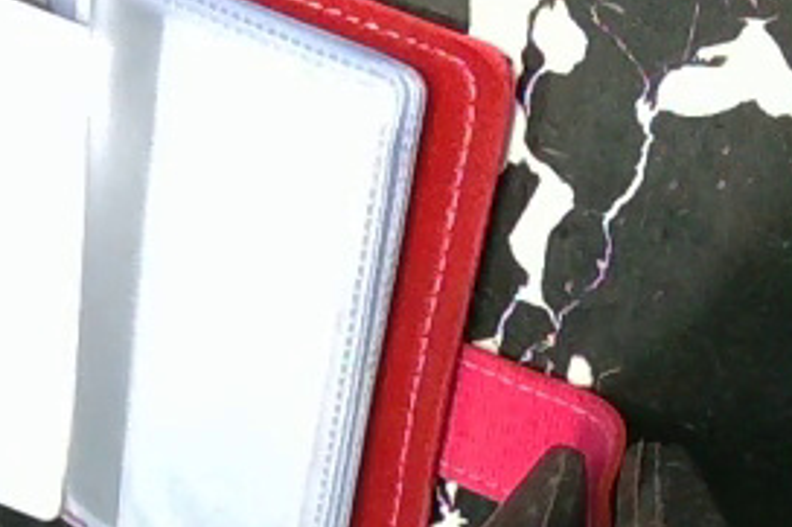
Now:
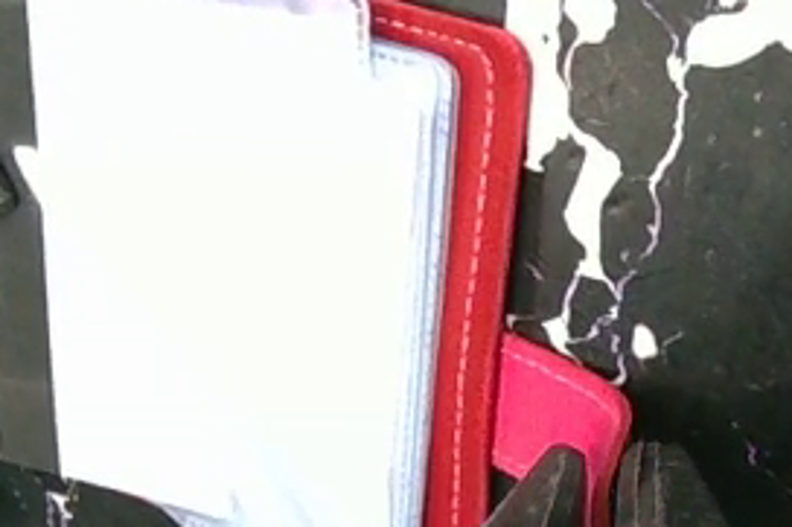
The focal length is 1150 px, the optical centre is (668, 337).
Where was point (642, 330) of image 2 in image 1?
[578, 360]
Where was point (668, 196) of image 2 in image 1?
[621, 234]
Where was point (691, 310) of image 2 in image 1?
[633, 346]
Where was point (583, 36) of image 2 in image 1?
[549, 66]
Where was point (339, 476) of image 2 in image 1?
[238, 478]
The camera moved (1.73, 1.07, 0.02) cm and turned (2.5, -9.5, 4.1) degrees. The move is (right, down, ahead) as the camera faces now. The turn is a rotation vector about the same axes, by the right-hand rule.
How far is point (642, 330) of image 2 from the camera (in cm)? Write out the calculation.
In image 1: (578, 360)
Lens distortion: small
With the camera's turn undone = (578, 360) rotated by (-2.5, 9.5, -4.1) degrees = (773, 410)
Shift in x = 773 − 642 = 131 px
Pixels from centre = 773 − 668 = 105 px
Depth = (focal length × move right − pixels from centre × move ahead) / shift = (1150 × 1.73 − 105 × 0.02) / 131 = (1989.5 − 2.1) / 131 = 1987.4 / 131 = 15.2 cm
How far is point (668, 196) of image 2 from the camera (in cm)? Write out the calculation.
In image 1: (621, 234)
Lens distortion: small
With the camera's turn undone = (621, 234) rotated by (-2.5, 9.5, -4.1) degrees = (807, 281)
Shift in x = 807 − 668 = 139 px
Pixels from centre = 807 − 668 = 139 px
Depth = (focal length × move right − pixels from centre × move ahead) / shift = (1150 × 1.73 − 139 × 0.02) / 139 = (1989.5 − 2.78) / 139 = 1986.72 / 139 = 14.3 cm
